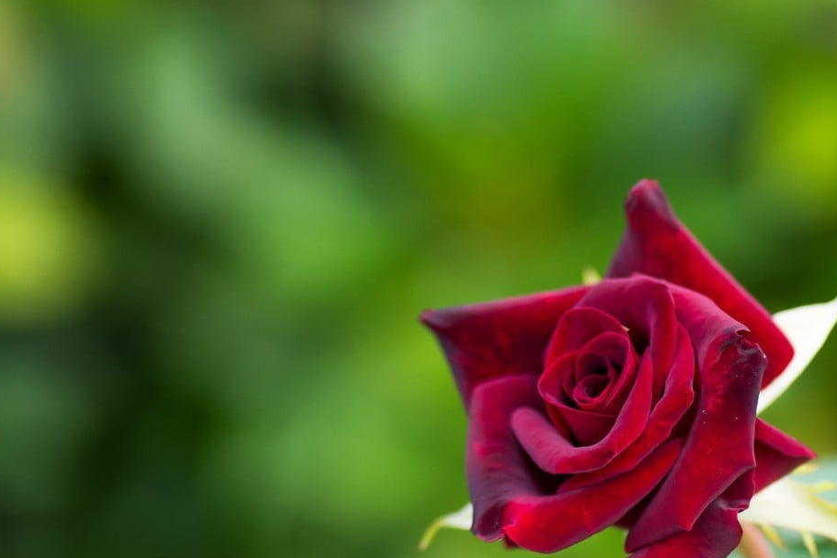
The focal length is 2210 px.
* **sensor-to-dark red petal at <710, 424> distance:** 35.0 centimeters
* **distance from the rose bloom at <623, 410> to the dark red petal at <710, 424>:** 1.4 centimeters
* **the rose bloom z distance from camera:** 34.9 centimeters
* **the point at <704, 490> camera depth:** 34.4 centimeters
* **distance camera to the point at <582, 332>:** 36.7 centimeters
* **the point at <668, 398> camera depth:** 35.1 centimeters
